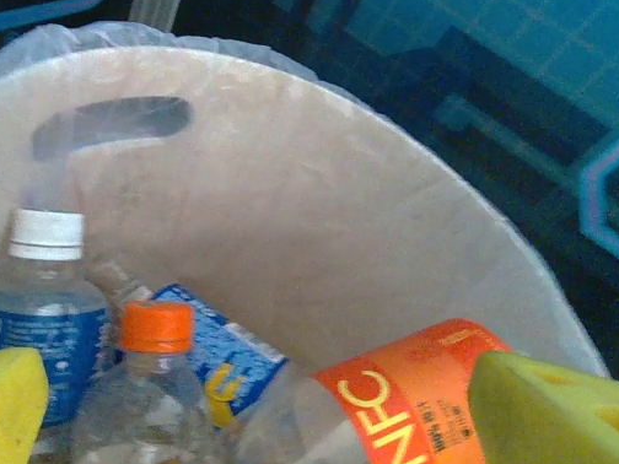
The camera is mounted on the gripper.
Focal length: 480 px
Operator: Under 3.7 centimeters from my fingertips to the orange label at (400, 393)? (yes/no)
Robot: No.
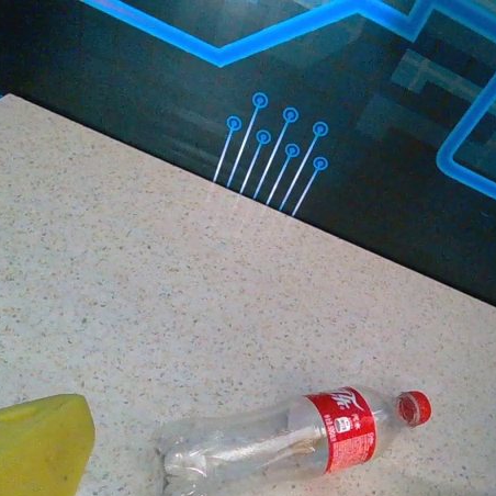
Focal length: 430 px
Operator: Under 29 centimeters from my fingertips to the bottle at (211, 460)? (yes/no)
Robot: Yes.
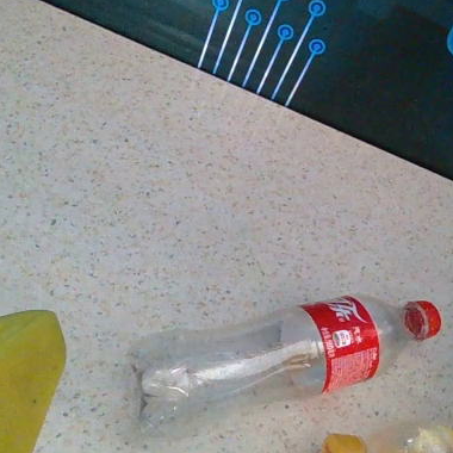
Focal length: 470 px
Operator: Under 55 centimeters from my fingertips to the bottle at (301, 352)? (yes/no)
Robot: Yes.
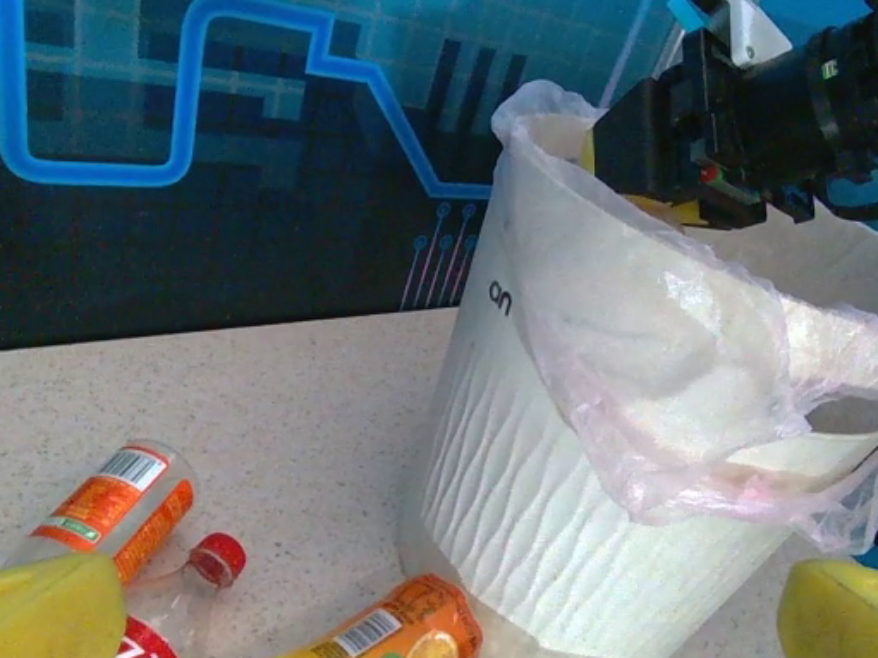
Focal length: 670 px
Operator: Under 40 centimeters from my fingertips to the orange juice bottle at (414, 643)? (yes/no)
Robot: Yes.
